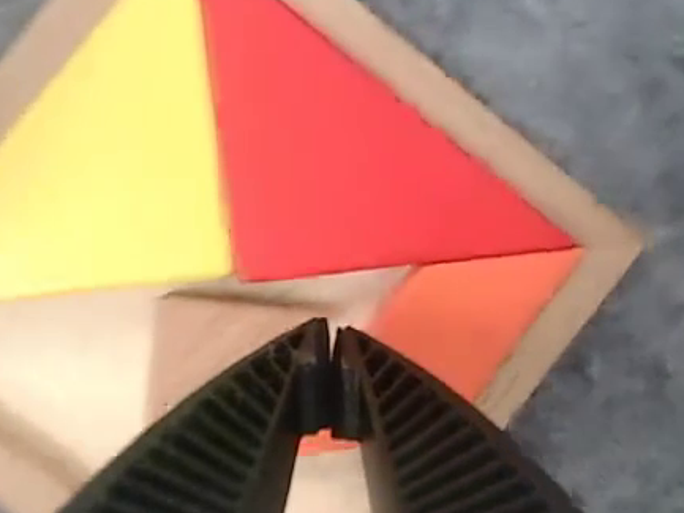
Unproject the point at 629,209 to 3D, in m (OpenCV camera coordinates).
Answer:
(0.062, -0.010, 0.154)

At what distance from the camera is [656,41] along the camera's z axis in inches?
6.01

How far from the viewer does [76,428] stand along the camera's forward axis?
149 millimetres

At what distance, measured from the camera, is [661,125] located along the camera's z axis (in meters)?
0.15

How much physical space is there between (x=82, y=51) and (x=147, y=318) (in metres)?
0.05

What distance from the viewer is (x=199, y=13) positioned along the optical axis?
13.8cm

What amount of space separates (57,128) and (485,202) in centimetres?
8.5

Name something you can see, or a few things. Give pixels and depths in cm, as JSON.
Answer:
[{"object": "tray", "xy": [417, 84], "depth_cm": 14.6}]

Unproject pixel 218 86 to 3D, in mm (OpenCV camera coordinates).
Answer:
(-24, -33, 139)

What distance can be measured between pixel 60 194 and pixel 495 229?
0.280 ft

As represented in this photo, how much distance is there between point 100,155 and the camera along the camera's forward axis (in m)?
0.14

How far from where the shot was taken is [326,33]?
0.471 ft

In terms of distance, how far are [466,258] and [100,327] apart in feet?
0.25

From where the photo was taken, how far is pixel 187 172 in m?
0.14

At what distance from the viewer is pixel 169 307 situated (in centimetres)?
14.5
